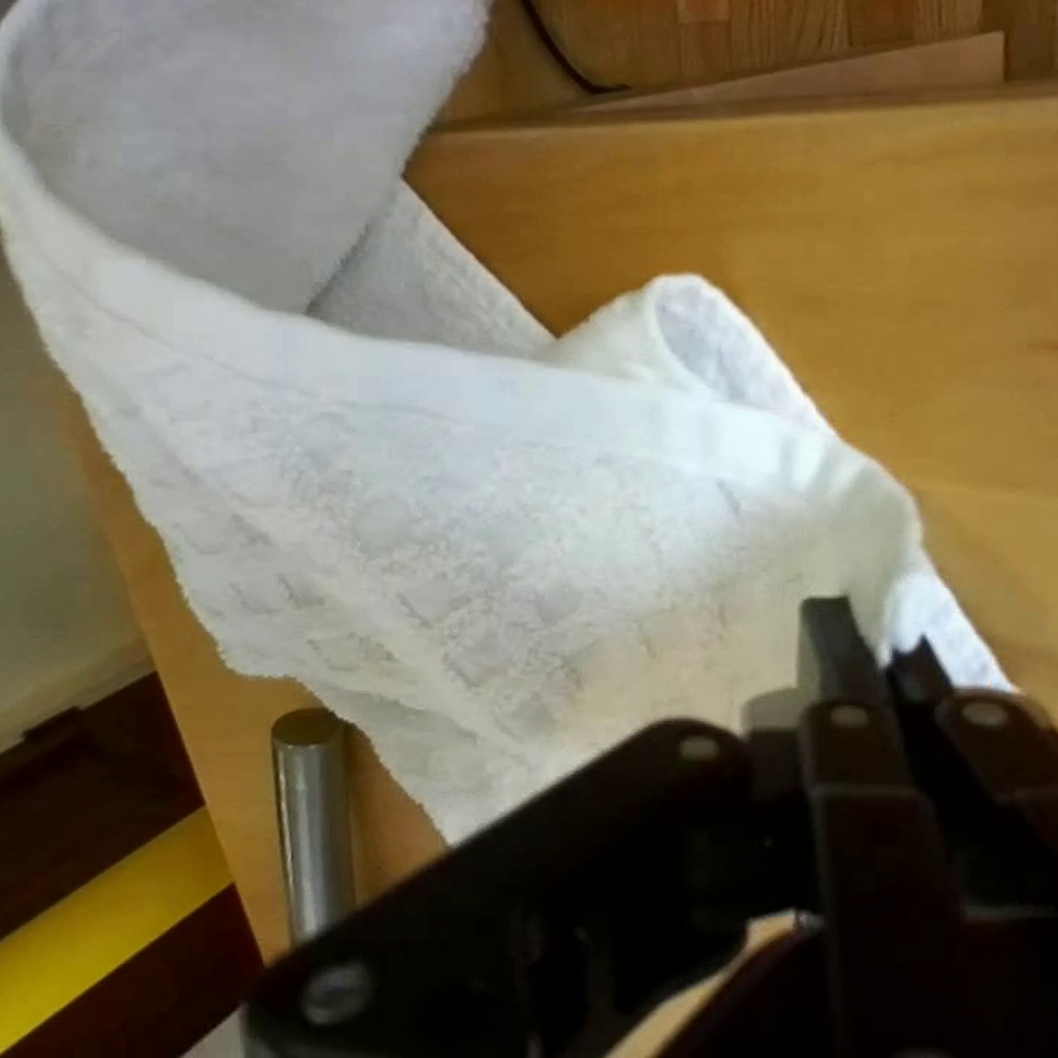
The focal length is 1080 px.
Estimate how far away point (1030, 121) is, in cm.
15.6
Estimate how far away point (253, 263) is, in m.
0.214
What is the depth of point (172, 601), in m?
0.372
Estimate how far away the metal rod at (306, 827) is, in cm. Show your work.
True size ~ 2.2 cm
Edges: (278, 829), (351, 824)
Size in the image = sqrt((351 - 278)**2 + (829 - 824)**2) = 73 px
Depth = focal length * true size / size in the image = 1080 * 2.2 / 73 = 32.5 cm
